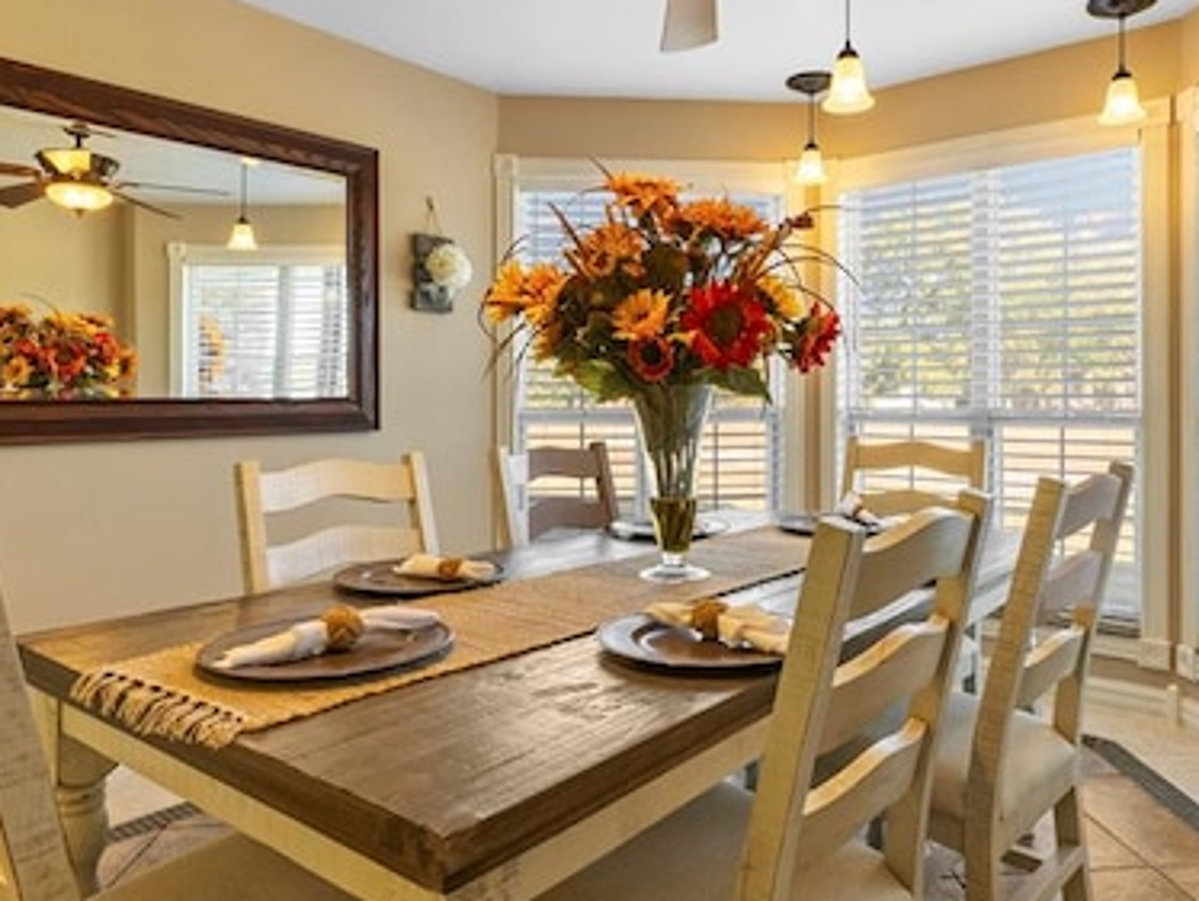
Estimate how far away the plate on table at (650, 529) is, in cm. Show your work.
Endpoints: (610, 532), (730, 525)
Real span ≈ 31.6 cm
Span in pixels = √((730 − 610)² + (532 − 525)²) = 120 px
Focal length ≈ 890 px
Depth = focal length × real span ÷ span in pixels = 890 × 31.6 ÷ 120 = 234.4 cm
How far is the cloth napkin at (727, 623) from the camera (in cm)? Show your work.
Endpoints: (650, 606), (789, 641)
Real span ≈ 21.2 cm
Span in pixels = √((789 − 650)² + (641 − 606)²) = 143 px
Depth = focal length × real span ÷ span in pixels = 890 × 21.2 ÷ 143 = 131.9 cm
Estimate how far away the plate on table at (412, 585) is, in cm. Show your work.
Endpoints: (332, 579), (501, 579)
Real span ≈ 32.5 cm
Span in pixels = 501 − 332 = 169 px
Depth = focal length × real span ÷ span in pixels = 890 × 32.5 ÷ 169 = 171.2 cm
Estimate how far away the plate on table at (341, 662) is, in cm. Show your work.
Endpoints: (196, 662), (451, 649)
Real span ≈ 35.4 cm
Span in pixels = √((451 − 196)² + (662 − 649)²) = 255 px
Depth = focal length × real span ÷ span in pixels = 890 × 35.4 ÷ 255 = 123.6 cm
